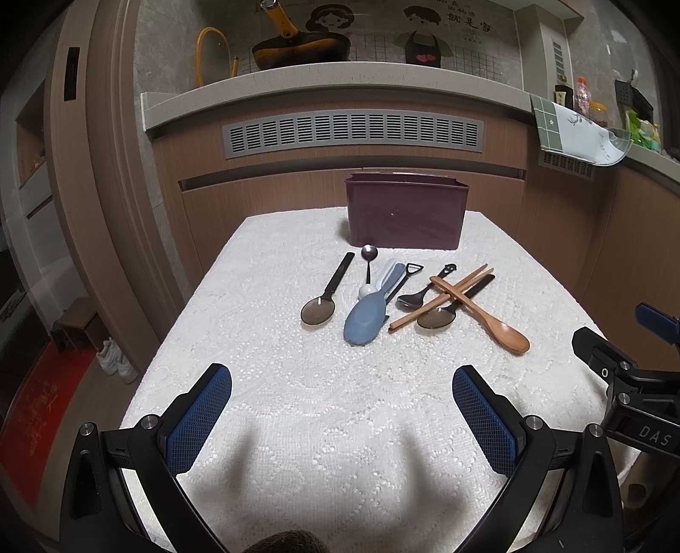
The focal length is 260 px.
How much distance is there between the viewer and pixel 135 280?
50.6 centimetres

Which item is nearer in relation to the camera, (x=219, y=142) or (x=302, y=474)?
(x=302, y=474)

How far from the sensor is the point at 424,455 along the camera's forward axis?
14.7 centimetres

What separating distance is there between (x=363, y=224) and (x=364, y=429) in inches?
11.54

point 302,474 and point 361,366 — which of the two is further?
point 361,366

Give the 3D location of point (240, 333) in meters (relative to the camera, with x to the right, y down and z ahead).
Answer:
(-0.106, 0.048, 0.257)

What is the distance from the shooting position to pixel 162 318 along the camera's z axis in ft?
1.91

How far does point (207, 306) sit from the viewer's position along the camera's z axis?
0.29 metres

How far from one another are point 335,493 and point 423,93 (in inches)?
25.73

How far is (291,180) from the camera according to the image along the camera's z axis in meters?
0.54

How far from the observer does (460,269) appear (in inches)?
13.57

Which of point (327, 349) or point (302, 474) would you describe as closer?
point (302, 474)

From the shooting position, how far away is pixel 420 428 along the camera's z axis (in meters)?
0.17

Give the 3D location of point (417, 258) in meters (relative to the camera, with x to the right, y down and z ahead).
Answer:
(0.112, -0.042, 0.373)

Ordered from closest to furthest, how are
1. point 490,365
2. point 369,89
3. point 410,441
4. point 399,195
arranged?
point 410,441 < point 490,365 < point 399,195 < point 369,89

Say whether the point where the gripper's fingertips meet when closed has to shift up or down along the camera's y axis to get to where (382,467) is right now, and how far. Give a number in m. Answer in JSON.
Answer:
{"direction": "down", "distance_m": 0.085}

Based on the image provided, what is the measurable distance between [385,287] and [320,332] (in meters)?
0.09

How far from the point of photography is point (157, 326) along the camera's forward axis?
59.1 cm

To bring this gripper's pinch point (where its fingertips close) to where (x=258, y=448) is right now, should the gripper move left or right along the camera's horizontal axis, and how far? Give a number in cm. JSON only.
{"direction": "left", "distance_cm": 5.9}

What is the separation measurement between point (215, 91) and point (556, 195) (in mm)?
922

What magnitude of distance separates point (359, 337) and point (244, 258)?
251 millimetres

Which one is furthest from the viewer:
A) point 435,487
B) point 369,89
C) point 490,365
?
point 369,89

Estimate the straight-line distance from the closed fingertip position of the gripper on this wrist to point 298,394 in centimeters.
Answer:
9.0

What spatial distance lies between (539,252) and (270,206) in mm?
793

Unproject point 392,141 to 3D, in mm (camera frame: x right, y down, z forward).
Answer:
(112, -313, 494)

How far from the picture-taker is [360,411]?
181 mm

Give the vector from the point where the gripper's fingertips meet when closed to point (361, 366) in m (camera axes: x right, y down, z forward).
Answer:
(0.018, 0.033, 0.089)
